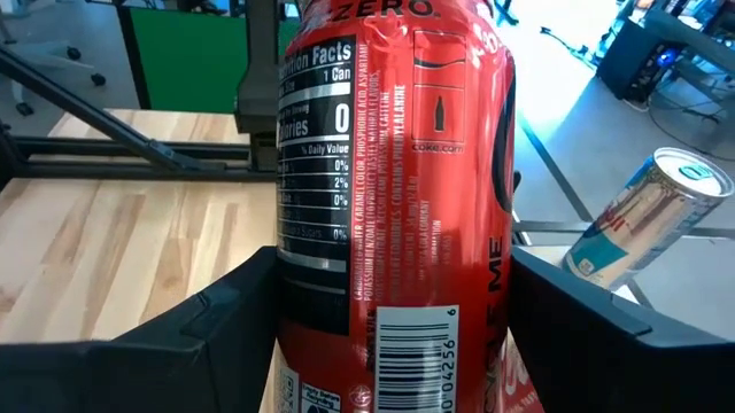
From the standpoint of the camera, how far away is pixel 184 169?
57.0 centimetres

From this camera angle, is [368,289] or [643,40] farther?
[643,40]

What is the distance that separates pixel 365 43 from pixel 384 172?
28mm

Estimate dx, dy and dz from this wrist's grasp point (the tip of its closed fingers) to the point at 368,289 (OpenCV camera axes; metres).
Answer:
(-0.010, 0.000, -0.030)

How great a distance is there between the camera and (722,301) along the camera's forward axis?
1.628 meters

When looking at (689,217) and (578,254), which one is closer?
(689,217)

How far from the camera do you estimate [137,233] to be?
50.2cm

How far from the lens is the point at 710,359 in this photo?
0.048 meters

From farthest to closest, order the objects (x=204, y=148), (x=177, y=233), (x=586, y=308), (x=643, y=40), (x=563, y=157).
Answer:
(x=643, y=40), (x=563, y=157), (x=204, y=148), (x=177, y=233), (x=586, y=308)

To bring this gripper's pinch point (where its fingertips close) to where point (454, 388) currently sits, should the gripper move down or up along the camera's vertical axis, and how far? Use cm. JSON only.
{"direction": "down", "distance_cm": 2.2}

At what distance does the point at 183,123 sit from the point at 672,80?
148.13 inches

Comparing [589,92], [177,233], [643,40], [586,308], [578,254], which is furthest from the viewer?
[589,92]

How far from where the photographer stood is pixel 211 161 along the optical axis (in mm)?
608

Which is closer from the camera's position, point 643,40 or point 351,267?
point 351,267

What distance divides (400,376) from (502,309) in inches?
1.19

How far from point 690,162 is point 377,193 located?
30.4cm

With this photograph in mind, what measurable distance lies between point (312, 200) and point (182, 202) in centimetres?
53.8

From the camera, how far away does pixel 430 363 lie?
0.080 m

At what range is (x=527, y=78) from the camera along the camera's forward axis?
307.5 centimetres

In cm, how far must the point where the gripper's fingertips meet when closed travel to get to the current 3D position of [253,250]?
43.5

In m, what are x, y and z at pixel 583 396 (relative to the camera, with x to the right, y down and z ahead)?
(0.042, 0.037, 0.071)

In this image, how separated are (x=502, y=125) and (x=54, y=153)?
0.719m

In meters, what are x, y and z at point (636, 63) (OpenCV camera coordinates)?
(2.041, -1.049, 2.762)

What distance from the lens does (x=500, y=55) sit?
0.279 feet

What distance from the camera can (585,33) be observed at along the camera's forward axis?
3712 millimetres

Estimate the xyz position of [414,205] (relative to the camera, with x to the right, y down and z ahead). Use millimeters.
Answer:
(10, 1, 78)

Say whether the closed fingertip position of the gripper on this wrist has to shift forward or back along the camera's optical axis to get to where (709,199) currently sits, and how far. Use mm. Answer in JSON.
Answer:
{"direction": "forward", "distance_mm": 143}
